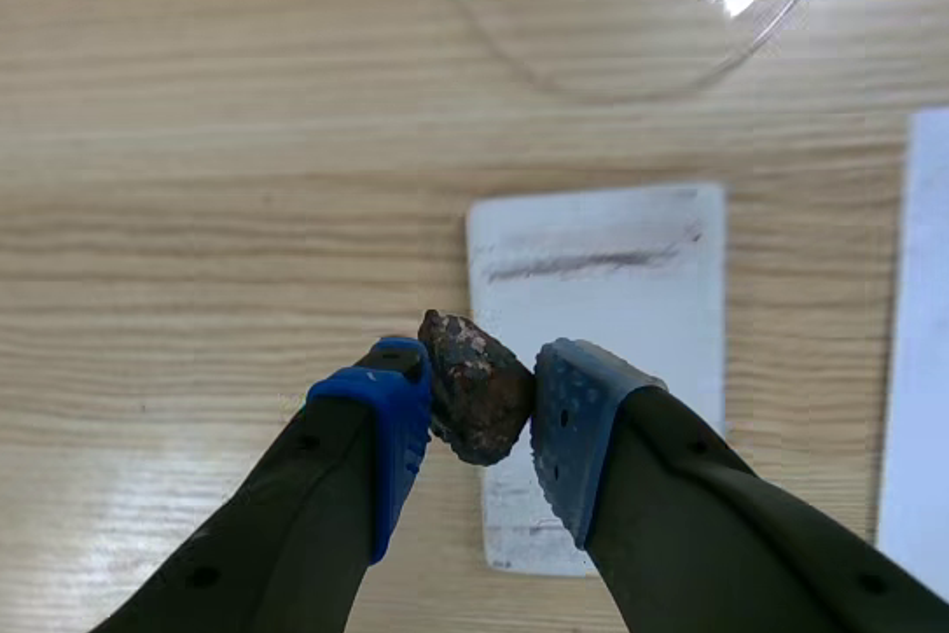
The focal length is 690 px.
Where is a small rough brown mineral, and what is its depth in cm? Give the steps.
Location: (481, 387)
Endpoints: (427, 350), (518, 435)
Size in pixels = √((518 - 427)² + (435 - 350)²) = 125 px
Physical size ≈ 2.4 cm
Depth = focal length × physical size / size in pixels = 690 × 2.4 / 125 = 13.2 cm
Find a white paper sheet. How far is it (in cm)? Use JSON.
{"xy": [928, 492], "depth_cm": 17.3}
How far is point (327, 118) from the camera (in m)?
0.18
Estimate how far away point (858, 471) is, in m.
0.17
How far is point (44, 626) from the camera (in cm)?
23.3
